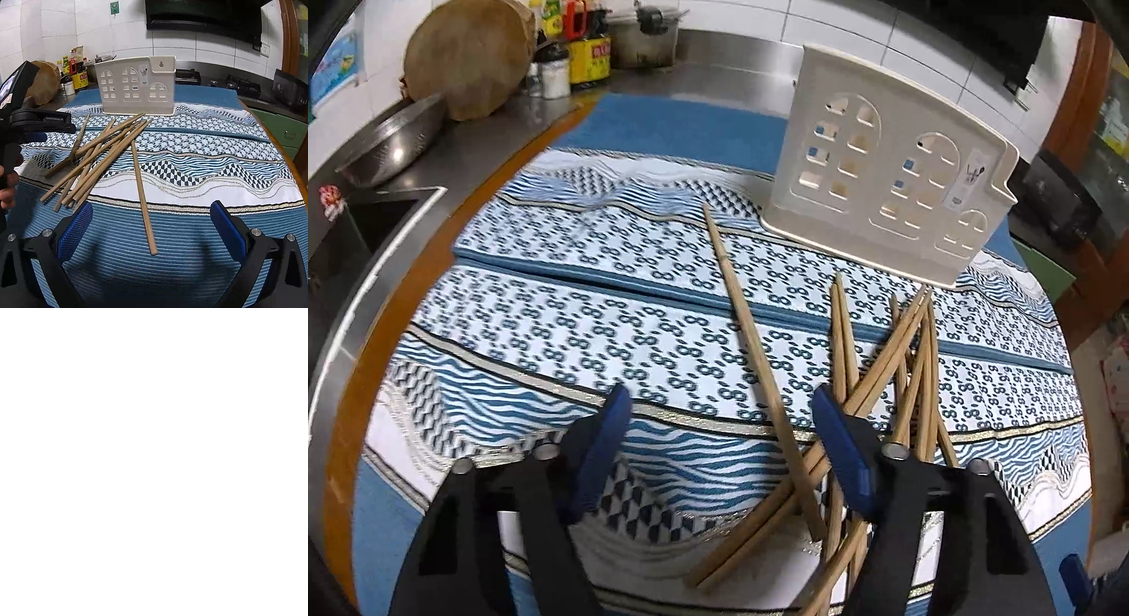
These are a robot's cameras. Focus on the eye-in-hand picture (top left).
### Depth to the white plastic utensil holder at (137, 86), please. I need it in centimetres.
~30.5 centimetres

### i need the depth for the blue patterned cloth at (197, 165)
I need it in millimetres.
~212 millimetres

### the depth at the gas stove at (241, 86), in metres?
~0.742 metres

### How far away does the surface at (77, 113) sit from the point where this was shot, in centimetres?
~39.6 centimetres

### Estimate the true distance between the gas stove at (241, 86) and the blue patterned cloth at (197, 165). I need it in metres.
~0.854 metres

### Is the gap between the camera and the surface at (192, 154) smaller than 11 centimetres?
No

